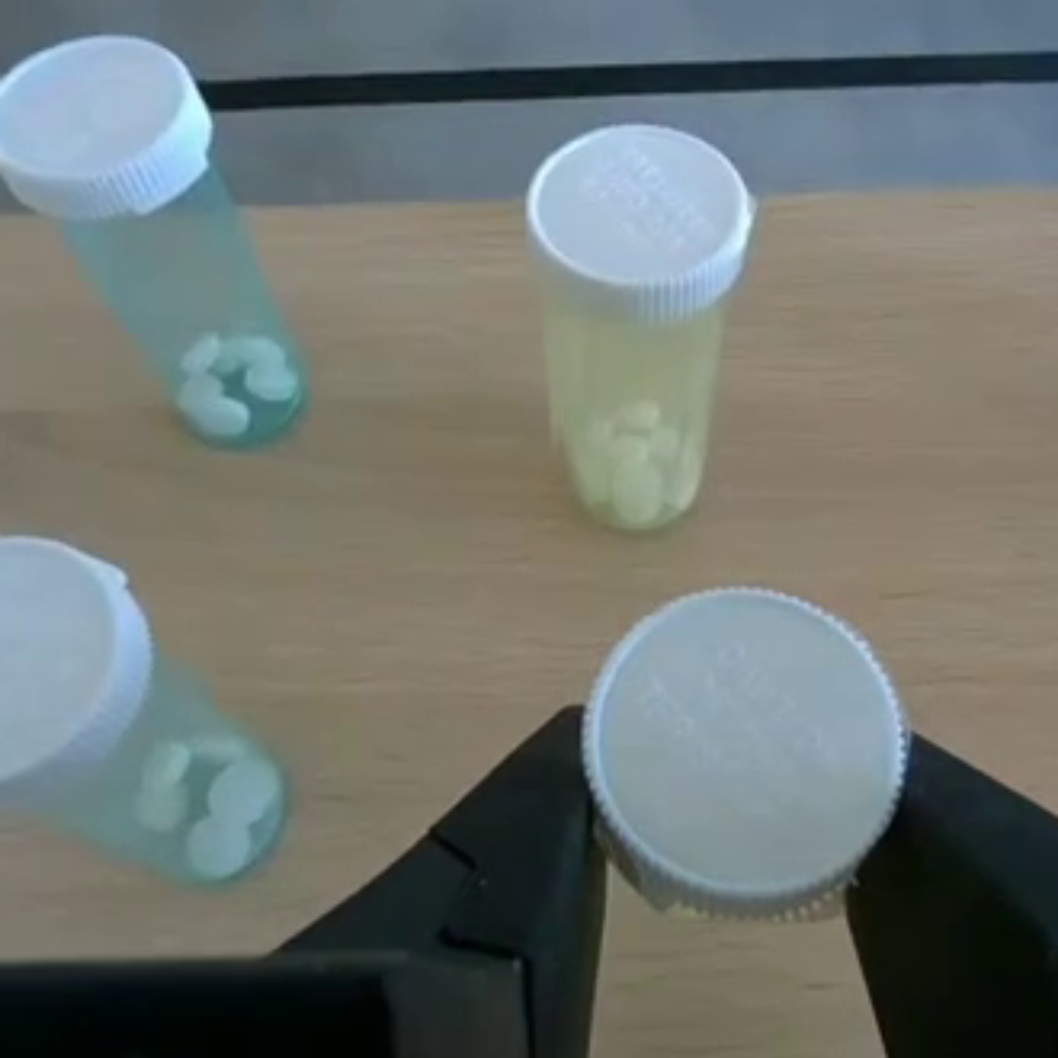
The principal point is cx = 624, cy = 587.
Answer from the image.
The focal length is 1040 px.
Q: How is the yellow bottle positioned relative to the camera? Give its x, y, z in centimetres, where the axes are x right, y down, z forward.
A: [0.2, -4.6, 12.4]
